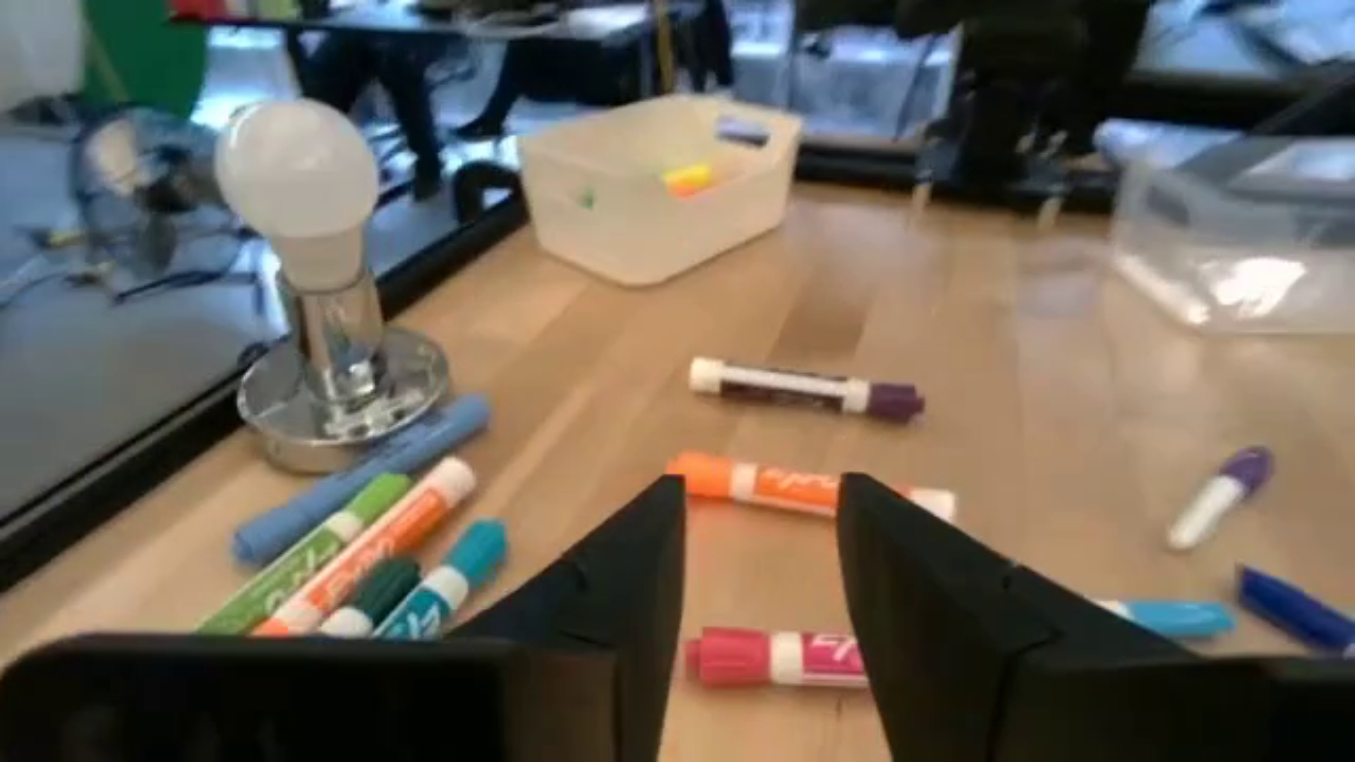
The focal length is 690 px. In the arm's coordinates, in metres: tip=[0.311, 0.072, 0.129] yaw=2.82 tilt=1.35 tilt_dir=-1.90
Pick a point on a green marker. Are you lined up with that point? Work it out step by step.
Green marker: pixel (284, 574)
Where the gripper would land if lowered straight down: below the image
Offset right in the image: about -0.158 m
Offset up in the image: about 0.095 m
Image right, in the arm's axes = (cos(yaw), sin(yaw)) = (cos(2.82), sin(2.82)) = (-0.949, 0.316)
Image up, in the arm's axes = (-sin(yaw), cos(yaw)) = (-0.316, -0.949)
Move = offset right * image right + offset up * image up = -0.158 * (-0.949, 0.316) + 0.095 * (-0.316, -0.949) = (0.120, -0.140) m
New position = tip + move = (0.311, 0.072) + (0.120, -0.140) = (0.431, -0.068) m
Length of the move = sqrt(0.120^2 + (-0.140)^2) = 0.184 m
Lined up (within 0.02 m)? 0.184 >= 0.02, so no
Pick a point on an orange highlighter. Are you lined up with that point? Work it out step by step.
Orange highlighter: pixel (723, 477)
Where the gripper would land if lowered straight down: below the image
Offset right in the image: about 0.009 m
Offset up in the image: about 0.151 m
Image right, in the arm's axes = (cos(yaw), sin(yaw)) = (cos(2.82), sin(2.82)) = (-0.949, 0.316)
Image up, in the arm's axes = (-sin(yaw), cos(yaw)) = (-0.316, -0.949)
Move = offset right * image right + offset up * image up = 0.009 * (-0.949, 0.316) + 0.151 * (-0.316, -0.949) = (-0.056, -0.140) m
New position = tip + move = (0.311, 0.072) + (-0.056, -0.140) = (0.255, -0.068) m
Length of the move = sqrt((-0.056)^2 + (-0.140)^2) = 0.151 m
Lined up (within 0.02 m)? 0.151 >= 0.02, so no
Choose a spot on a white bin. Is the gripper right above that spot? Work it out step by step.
White bin: pixel (638, 233)
Where the gripper would land if lowered straight down: below the image
Offset right in the image: about -0.039 m
Offset up in the image: about 0.349 m
Image right, in the arm's axes = (cos(yaw), sin(yaw)) = (cos(2.82), sin(2.82)) = (-0.949, 0.316)
Image up, in the arm's axes = (-sin(yaw), cos(yaw)) = (-0.316, -0.949)
Move = offset right * image right + offset up * image up = -0.039 * (-0.949, 0.316) + 0.349 * (-0.316, -0.949) = (-0.073, -0.344) m
New position = tip + move = (0.311, 0.072) + (-0.073, -0.344) = (0.238, -0.272) m
Length of the move = sqrt((-0.073)^2 + (-0.344)^2) = 0.352 m
Lined up (within 0.02 m)? 0.352 >= 0.02, so no
